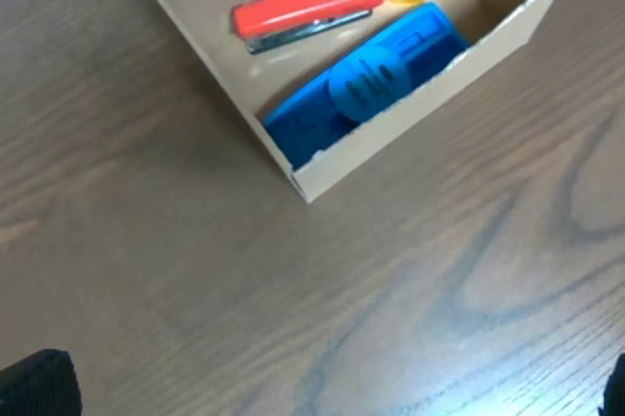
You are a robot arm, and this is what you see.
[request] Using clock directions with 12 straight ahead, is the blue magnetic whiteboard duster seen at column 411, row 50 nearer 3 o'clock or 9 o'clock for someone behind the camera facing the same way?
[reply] 3 o'clock
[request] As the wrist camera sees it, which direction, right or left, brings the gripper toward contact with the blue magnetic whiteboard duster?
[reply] right
